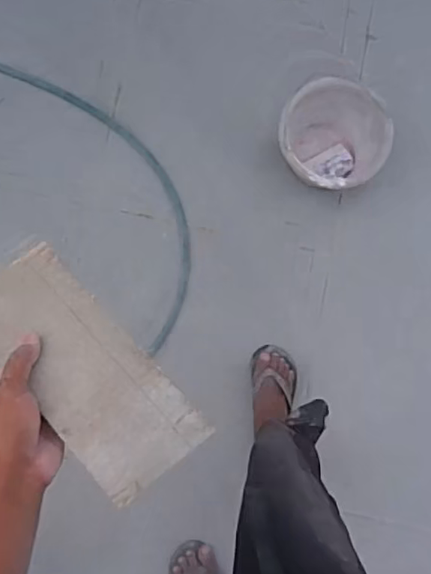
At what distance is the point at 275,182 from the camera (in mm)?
1401

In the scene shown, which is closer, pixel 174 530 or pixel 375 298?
pixel 174 530

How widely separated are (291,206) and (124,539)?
840 millimetres

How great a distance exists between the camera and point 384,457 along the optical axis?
4.458ft

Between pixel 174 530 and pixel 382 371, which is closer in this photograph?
pixel 174 530

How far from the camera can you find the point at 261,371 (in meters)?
1.25

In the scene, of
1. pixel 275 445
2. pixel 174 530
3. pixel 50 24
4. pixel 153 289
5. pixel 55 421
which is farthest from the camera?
pixel 50 24

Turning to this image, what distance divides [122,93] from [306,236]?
57.7 cm

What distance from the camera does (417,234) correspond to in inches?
54.87

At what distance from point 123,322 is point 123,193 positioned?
1.014 ft

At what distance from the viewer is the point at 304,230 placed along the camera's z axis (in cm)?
139.8

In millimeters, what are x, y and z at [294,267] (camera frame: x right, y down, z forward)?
(187, -45, 1384)

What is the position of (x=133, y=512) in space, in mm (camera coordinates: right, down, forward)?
(-175, 482, 1213)

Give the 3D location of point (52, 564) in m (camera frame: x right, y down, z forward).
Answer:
(-0.331, 0.566, 1.146)

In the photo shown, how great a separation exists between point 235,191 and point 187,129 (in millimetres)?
208

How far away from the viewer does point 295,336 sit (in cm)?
135.9

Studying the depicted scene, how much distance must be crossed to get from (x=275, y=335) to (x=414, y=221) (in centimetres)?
43.0

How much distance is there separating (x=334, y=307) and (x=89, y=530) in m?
0.74

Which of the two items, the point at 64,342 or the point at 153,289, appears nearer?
the point at 64,342

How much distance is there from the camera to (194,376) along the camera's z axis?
129.6cm

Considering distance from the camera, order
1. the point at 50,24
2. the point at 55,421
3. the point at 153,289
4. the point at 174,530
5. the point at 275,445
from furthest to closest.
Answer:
the point at 50,24 → the point at 153,289 → the point at 174,530 → the point at 275,445 → the point at 55,421

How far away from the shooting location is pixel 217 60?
139.2 cm

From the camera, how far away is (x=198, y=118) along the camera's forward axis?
1.43 metres
